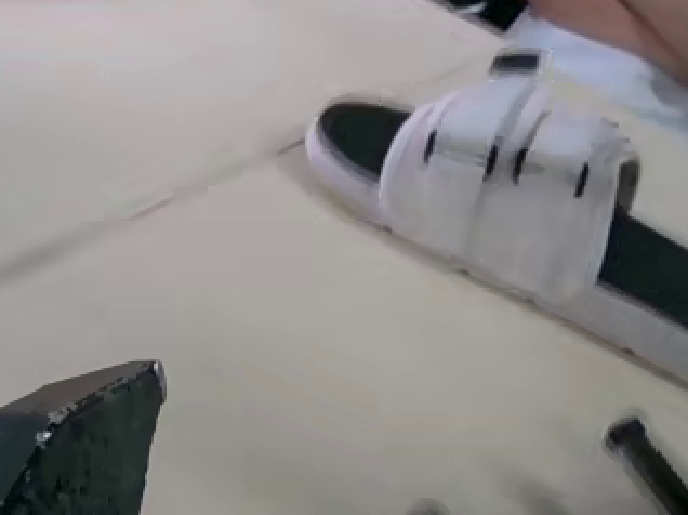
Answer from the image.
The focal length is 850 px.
<question>Has the spot at (x=446, y=258) got more than 80 centimeters of space between it and the camera?</question>
<answer>nope</answer>
<question>Give an estimate of the distance between the spot at (x=104, y=474) and the spot at (x=72, y=416).</question>
<answer>I'd say 1.0 centimeters.</answer>
<question>Camera distance of the spot at (x=593, y=226)?</question>
<answer>It's about 32.7 centimeters away.</answer>
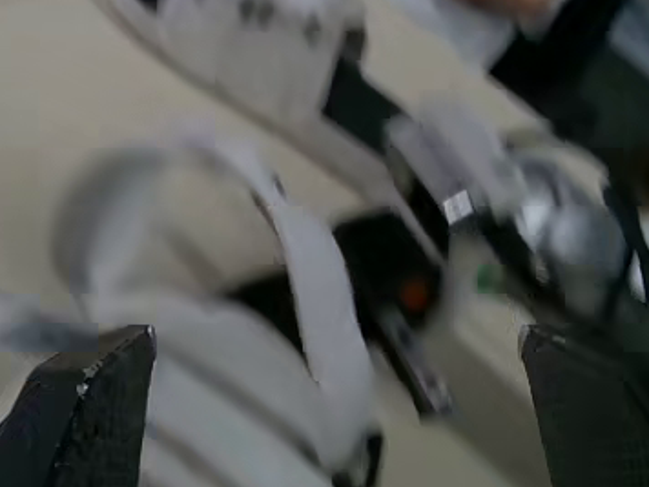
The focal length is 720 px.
<question>Has the spot at (x=646, y=314) got more than 40 centimeters of space between it and the camera?</question>
<answer>nope</answer>
<question>Give an estimate of the distance between the spot at (x=185, y=247) and the spot at (x=580, y=447).</question>
<answer>I'd say 23.0 centimeters.</answer>
<question>Camera distance of the spot at (x=185, y=247)?</question>
<answer>It's about 29.9 centimeters away.</answer>
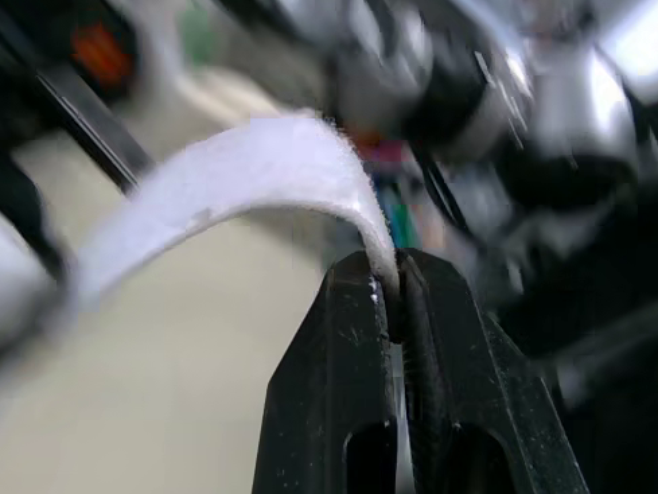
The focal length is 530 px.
<question>Has the spot at (x=616, y=154) got more than 10 centimeters of space between it and the camera?</question>
<answer>yep</answer>
<question>Give an estimate of the distance between the spot at (x=366, y=267) and the spot at (x=58, y=12).</question>
<answer>I'd say 10.7 centimeters.</answer>
<question>Camera distance of the spot at (x=58, y=12)?</question>
<answer>It's about 13.1 centimeters away.</answer>
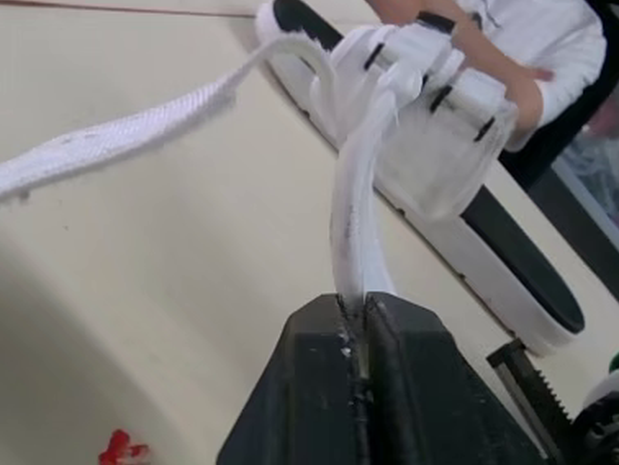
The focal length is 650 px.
<question>Has the spot at (x=454, y=401) got more than 3 centimeters of space between it and the camera?</question>
<answer>yep</answer>
<question>Give an estimate of the distance between the spot at (x=126, y=303) and the spot at (x=454, y=401).</question>
<answer>I'd say 10.5 centimeters.</answer>
<question>Camera distance of the spot at (x=126, y=303)?</question>
<answer>It's about 15.3 centimeters away.</answer>
